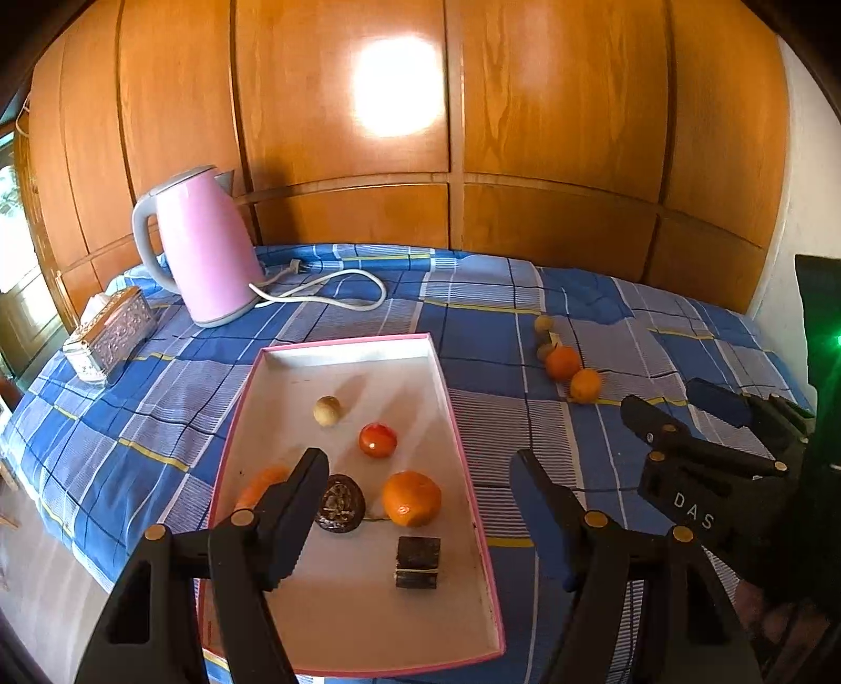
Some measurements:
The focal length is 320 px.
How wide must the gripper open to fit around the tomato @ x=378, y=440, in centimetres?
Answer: roughly 3.0 cm
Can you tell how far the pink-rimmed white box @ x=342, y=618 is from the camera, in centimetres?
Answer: roughly 15.8 cm
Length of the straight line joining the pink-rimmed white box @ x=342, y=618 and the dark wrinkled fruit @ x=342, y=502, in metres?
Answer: roughly 0.083 m
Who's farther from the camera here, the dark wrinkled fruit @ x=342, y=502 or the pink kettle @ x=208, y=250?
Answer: the pink kettle
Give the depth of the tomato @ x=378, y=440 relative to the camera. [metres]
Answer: roughly 0.247 m
